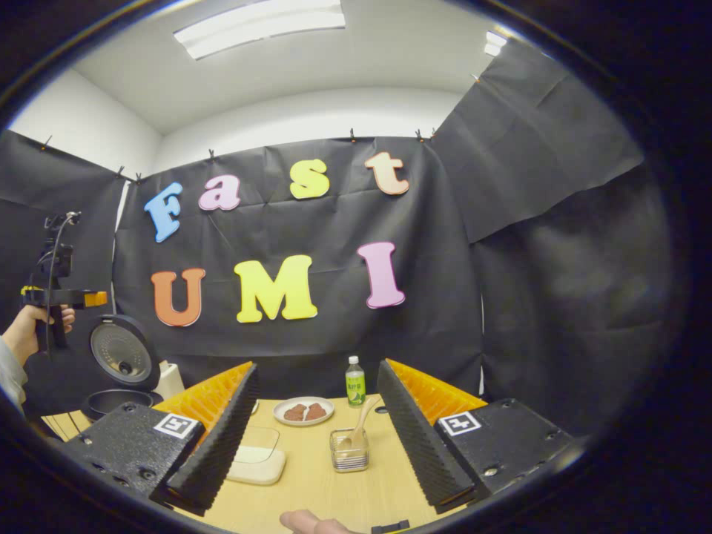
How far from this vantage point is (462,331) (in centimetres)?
91.5

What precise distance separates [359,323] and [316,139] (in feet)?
3.422

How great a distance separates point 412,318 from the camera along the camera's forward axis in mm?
939

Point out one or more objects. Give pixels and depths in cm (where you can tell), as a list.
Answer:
- wooden table [314,489]
- pale lidded container [258,463]
- green bottle [354,380]: 65.0 cm
- open rice cooker [119,375]: 31.4 cm
- clear chopstick holder [348,457]

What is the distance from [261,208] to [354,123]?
1171mm

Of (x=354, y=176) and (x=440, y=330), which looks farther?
(x=354, y=176)

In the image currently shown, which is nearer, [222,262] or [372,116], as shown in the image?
[222,262]

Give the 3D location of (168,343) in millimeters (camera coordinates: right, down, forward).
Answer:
(-816, 397, 765)

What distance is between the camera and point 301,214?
998mm

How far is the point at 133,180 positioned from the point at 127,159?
2.374 ft

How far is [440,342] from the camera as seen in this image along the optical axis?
3.018 feet

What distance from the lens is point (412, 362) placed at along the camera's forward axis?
0.907 metres

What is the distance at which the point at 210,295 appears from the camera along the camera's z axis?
2.855 ft

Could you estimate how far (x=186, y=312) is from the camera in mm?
826

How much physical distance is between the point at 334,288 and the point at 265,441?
0.680 metres

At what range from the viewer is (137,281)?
783mm

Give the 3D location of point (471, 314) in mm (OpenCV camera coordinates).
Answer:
(505, 222, 919)
